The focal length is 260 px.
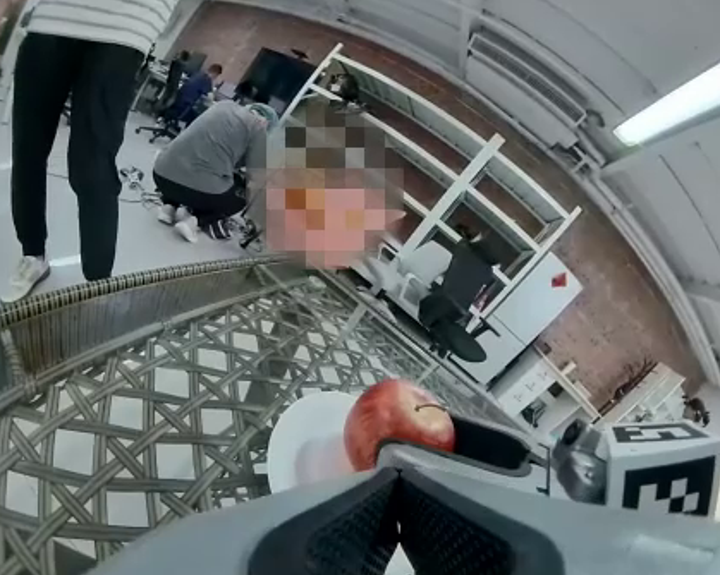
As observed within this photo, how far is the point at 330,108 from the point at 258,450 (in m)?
3.12

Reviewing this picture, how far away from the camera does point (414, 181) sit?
9.794 ft

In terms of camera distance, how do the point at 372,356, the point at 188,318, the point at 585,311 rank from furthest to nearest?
the point at 585,311 → the point at 372,356 → the point at 188,318

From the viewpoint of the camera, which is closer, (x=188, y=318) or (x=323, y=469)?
(x=323, y=469)

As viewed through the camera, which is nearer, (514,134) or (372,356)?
(372,356)

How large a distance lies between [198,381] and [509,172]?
112.39 inches

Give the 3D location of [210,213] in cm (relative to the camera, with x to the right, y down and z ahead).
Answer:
(-98.2, -50.9, 165.1)

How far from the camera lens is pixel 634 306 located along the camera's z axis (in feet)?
7.50

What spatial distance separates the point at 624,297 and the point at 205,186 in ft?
14.30

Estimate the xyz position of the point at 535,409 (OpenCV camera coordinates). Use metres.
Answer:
(2.258, 1.514, 2.624)

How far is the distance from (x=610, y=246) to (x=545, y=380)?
6.192 feet

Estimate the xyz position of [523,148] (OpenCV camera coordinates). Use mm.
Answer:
(1822, -1724, 2609)

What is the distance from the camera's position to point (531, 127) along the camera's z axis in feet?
7.91

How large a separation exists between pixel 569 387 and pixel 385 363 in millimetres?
3157

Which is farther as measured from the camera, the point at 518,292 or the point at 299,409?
the point at 518,292

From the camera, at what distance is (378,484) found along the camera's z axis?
75 millimetres

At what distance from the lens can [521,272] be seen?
2179 mm

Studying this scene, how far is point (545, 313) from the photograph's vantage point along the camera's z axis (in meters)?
2.17

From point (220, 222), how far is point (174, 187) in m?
0.51

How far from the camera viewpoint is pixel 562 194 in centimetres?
251.5

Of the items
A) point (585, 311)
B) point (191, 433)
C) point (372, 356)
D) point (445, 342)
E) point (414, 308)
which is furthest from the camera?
point (585, 311)

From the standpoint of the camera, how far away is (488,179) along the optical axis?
2758 millimetres

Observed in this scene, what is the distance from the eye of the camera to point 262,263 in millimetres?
384
